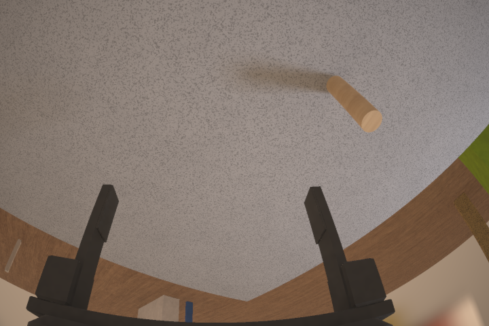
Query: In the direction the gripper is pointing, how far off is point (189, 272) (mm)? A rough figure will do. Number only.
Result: 104
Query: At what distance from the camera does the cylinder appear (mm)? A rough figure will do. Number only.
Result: 160
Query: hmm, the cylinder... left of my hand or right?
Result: right
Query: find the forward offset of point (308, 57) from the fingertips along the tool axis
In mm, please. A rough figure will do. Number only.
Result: 118
